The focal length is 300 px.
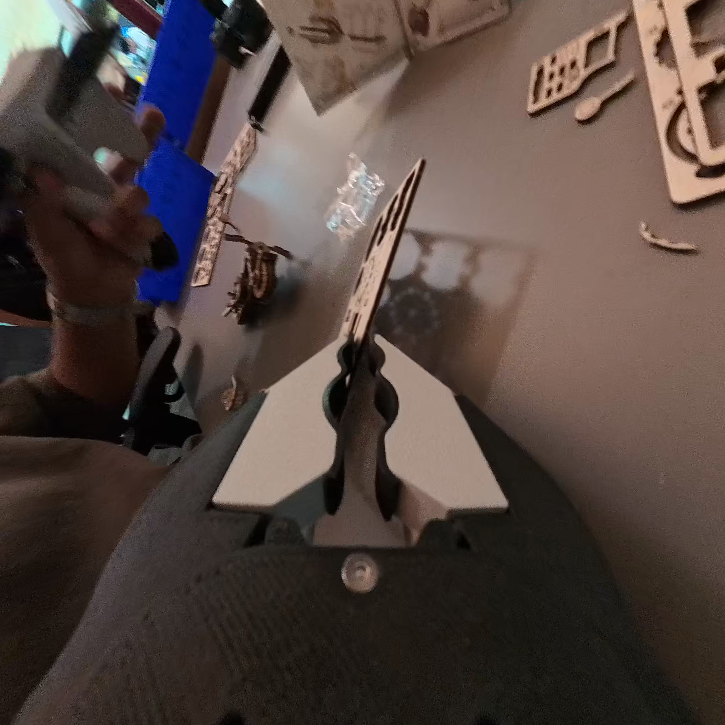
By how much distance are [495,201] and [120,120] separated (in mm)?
287

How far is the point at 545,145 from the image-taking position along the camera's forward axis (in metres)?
0.15

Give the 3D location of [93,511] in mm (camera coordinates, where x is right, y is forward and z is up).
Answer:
(-240, 271, -133)

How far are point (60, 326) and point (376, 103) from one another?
37.5 cm

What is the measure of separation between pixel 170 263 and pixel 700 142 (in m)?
0.36

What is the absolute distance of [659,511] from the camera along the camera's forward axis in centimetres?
10.0

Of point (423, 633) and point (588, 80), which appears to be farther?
point (588, 80)

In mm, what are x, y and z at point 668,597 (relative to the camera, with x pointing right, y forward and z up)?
(95, 95, -73)

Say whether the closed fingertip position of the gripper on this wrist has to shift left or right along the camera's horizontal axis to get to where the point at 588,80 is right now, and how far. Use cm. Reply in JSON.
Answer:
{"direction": "right", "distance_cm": 10.5}

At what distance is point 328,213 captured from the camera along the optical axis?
0.906ft

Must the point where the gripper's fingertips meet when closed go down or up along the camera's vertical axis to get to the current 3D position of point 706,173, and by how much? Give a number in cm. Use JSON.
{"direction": "up", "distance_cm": 5.1}

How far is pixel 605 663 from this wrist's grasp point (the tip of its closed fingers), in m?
0.13

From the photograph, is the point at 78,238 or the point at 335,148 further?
the point at 335,148

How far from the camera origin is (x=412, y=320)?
0.615 feet

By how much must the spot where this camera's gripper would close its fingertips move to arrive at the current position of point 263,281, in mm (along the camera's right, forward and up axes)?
(-88, 118, 58)

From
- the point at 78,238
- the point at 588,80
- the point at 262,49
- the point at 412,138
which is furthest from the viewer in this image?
the point at 262,49

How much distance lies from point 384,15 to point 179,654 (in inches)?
13.74

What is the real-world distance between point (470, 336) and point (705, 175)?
0.318 ft

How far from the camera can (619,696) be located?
3.8 cm

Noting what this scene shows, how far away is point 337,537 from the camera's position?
0.20 m

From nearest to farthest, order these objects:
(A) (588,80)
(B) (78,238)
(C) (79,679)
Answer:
(C) (79,679), (A) (588,80), (B) (78,238)

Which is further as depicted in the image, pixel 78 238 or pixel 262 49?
pixel 262 49

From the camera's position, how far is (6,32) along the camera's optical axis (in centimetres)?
365.7

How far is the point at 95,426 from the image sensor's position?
41.2 cm

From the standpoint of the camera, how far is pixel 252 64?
572 millimetres

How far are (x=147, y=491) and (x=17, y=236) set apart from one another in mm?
245

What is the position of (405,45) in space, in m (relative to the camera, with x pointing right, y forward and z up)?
(0.033, 0.235, 0.245)
